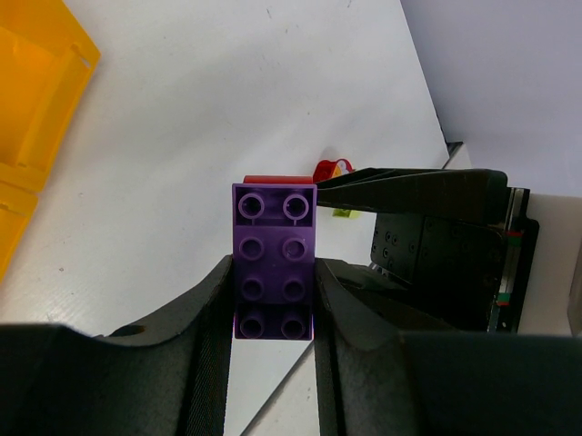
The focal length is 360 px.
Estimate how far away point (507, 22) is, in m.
0.525
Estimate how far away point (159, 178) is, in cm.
33.9
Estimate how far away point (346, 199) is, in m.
0.172
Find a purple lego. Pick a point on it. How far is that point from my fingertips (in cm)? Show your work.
Where the fingertips would meet: at (275, 262), depth ≈ 14.9 cm
Purple lego: at (274, 215), depth ≈ 13.2 cm
Ahead = object depth − fingertip depth = 13.2 − 14.9 = -1.7 cm
Right of the fingertips ≈ 0.0 cm
Down from the fingertips ≈ -1.9 cm
Straight-line distance = √(ahead² + right² + down²) = √((-1.7)² + 0.0² + (-1.9)²) = 2.5 cm
